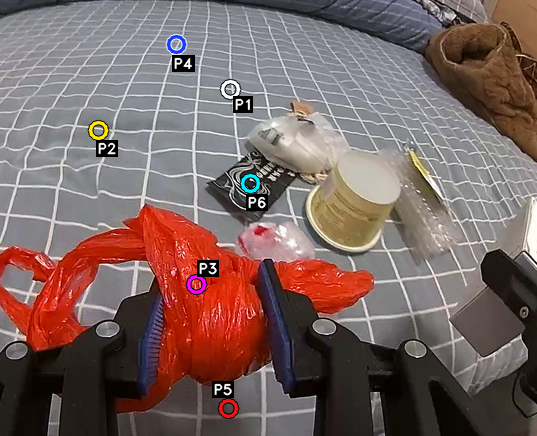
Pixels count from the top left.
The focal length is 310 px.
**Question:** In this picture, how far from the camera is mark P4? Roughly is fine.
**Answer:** 0.49 metres

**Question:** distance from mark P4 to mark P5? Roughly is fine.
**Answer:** 0.57 metres

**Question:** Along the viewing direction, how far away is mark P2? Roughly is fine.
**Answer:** 0.31 metres

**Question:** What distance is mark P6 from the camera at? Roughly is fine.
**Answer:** 0.31 metres

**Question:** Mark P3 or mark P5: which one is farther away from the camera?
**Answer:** mark P5

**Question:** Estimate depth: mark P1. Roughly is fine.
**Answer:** 0.42 metres

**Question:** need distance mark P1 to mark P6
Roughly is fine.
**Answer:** 0.19 metres

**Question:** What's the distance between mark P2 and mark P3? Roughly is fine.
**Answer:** 0.30 metres

